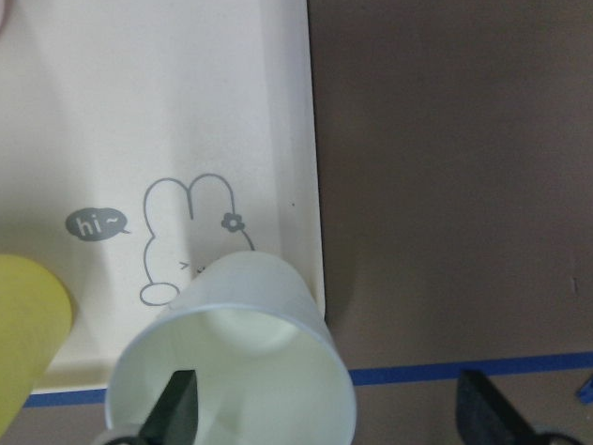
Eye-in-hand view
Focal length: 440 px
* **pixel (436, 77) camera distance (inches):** 7.6
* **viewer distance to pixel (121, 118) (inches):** 7.6
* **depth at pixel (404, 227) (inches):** 8.3
